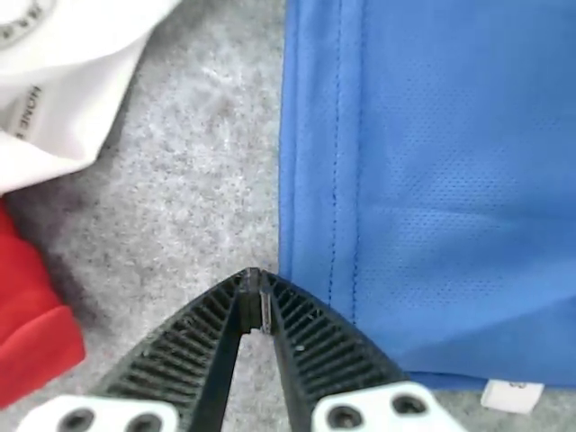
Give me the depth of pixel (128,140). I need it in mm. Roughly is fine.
128 mm.
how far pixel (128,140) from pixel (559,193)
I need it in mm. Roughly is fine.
130 mm.
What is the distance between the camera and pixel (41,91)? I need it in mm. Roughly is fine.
112 mm.
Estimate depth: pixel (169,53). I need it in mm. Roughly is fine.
125 mm.
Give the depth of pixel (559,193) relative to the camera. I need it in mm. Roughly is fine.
119 mm.
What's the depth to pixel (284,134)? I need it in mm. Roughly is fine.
125 mm.
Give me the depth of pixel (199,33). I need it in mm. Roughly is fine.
124 mm.
